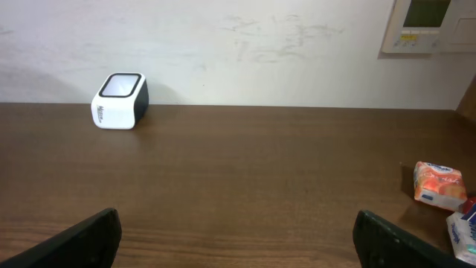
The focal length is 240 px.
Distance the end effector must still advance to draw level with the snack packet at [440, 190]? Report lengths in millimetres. 187 mm
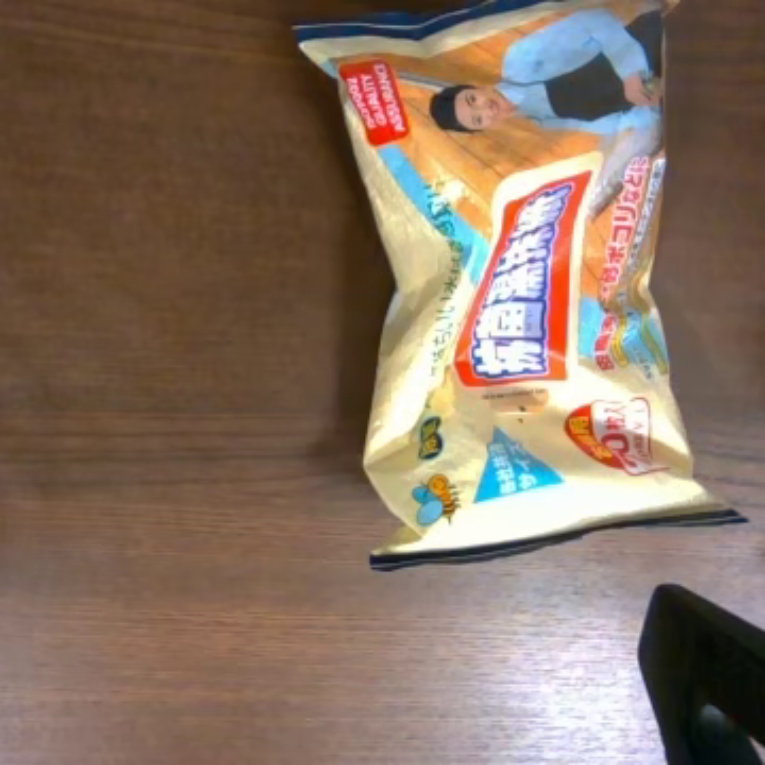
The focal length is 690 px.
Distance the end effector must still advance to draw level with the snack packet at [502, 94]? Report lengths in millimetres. 173 mm
